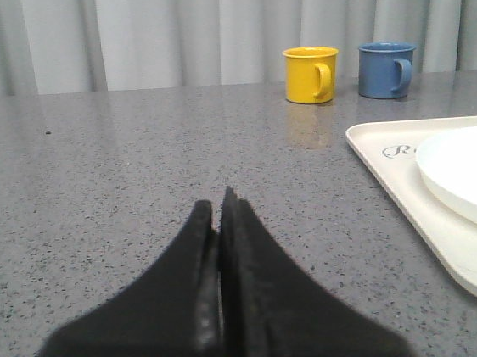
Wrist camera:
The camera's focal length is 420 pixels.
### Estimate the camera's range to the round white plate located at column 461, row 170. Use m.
Approximately 0.352 m.

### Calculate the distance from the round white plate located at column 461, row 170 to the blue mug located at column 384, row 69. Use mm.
About 242 mm, straight-line.

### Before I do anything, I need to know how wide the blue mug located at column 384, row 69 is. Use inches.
Looks like 2.8 in.

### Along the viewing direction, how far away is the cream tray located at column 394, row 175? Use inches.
It's 14.0 in away.

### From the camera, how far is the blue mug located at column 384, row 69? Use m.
I'd estimate 0.563 m.

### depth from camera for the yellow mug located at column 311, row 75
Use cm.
It's 56.5 cm away.

